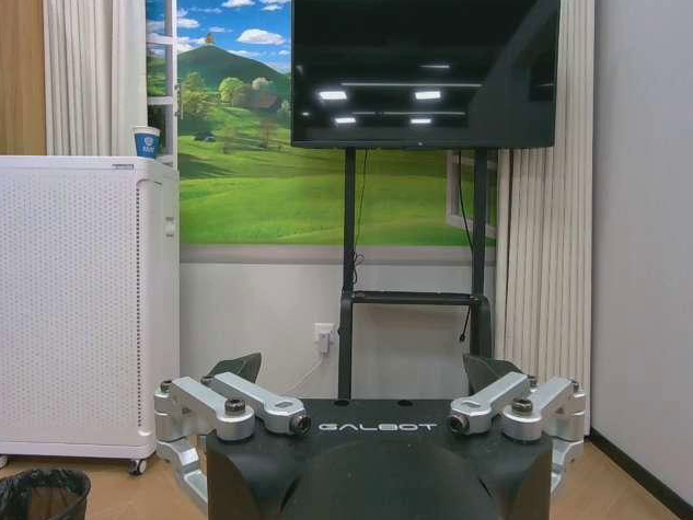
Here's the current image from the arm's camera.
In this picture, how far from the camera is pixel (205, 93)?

1.831 m.

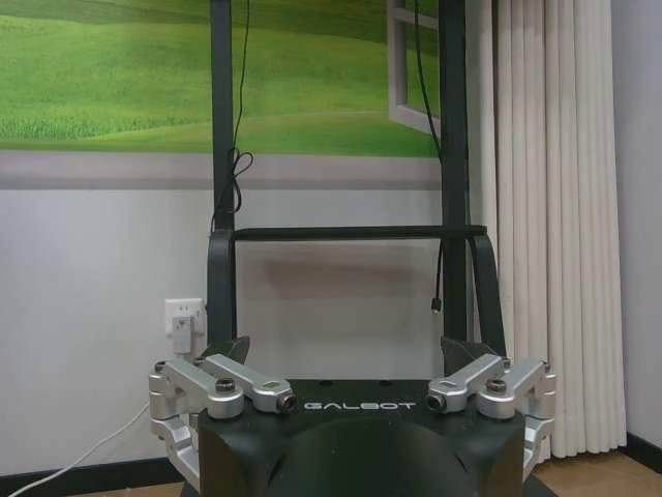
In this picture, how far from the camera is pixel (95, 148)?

0.906 m.

